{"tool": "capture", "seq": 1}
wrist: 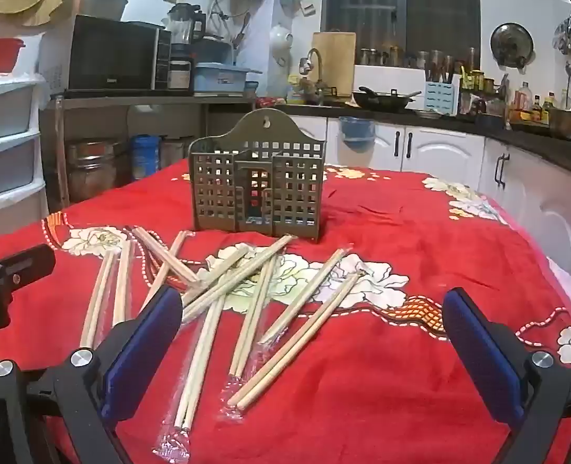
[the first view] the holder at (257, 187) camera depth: 41.1 centimeters
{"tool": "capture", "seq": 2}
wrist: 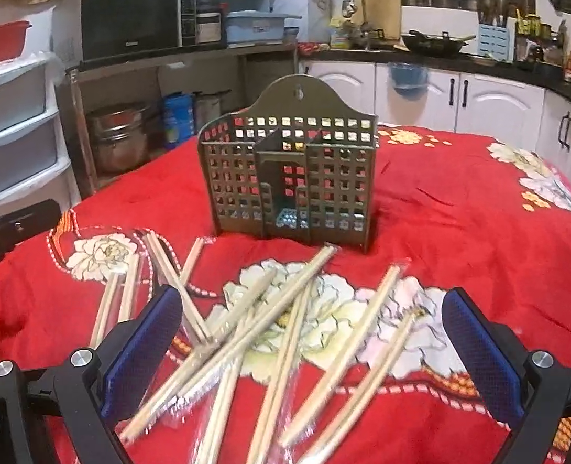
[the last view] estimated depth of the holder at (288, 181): 32.6 centimeters
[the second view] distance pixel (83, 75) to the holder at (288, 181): 78.3 centimeters
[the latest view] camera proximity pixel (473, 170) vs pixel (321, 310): pixel (321, 310)
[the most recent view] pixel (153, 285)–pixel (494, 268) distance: 32.0 centimeters
